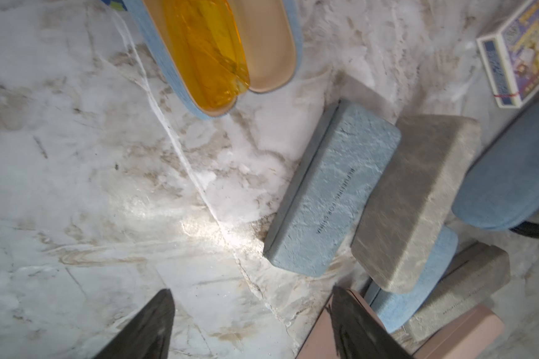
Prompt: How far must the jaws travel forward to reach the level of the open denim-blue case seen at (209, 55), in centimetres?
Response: That'd be 12.2 cm.

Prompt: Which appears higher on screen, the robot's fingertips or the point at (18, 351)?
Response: The robot's fingertips are higher in the 2D image.

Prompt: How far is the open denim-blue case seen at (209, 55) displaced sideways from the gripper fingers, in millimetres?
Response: 32 mm left, more or less.

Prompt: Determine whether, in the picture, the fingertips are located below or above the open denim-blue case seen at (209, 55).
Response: The fingertips appear below the open denim-blue case seen at (209, 55) in the picture.

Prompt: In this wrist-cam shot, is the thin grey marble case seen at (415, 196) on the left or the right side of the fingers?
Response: Right for the thin grey marble case seen at (415, 196).

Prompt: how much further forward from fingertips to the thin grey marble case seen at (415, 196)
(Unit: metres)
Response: 0.103 m more.

